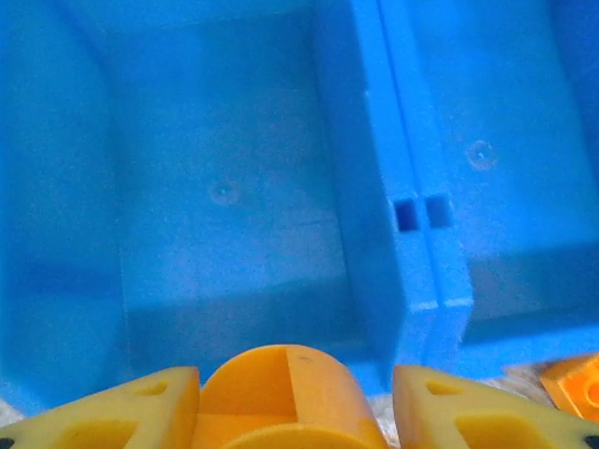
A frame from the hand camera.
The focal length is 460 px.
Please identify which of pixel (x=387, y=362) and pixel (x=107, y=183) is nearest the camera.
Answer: Pixel (x=387, y=362).
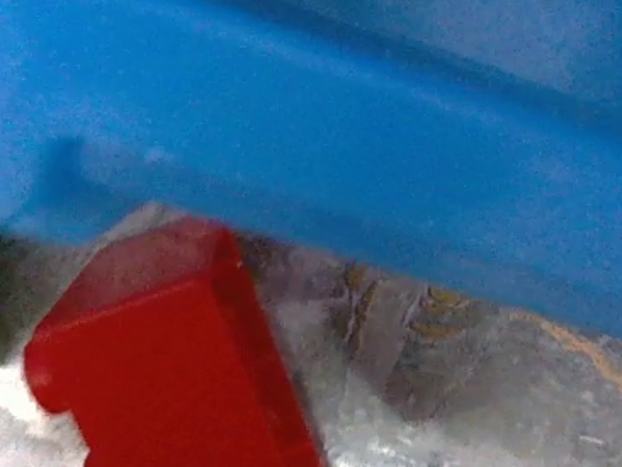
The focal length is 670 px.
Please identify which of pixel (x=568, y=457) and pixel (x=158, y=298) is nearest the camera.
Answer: Pixel (x=158, y=298).
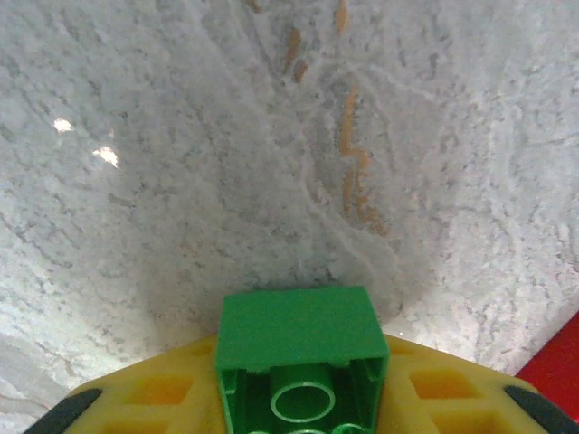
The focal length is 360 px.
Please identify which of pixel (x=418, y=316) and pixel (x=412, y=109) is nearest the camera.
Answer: Pixel (x=412, y=109).
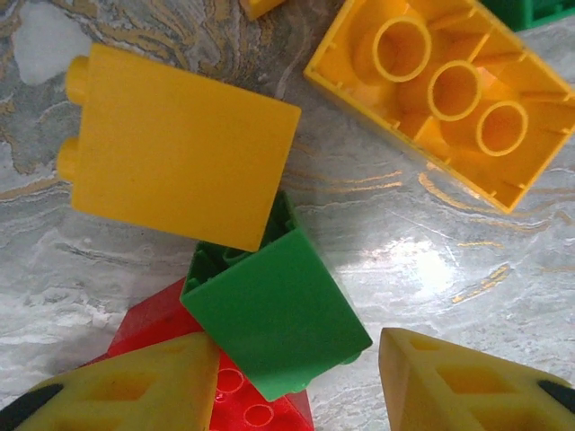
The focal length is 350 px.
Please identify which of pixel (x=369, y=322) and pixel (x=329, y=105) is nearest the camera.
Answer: Pixel (x=329, y=105).
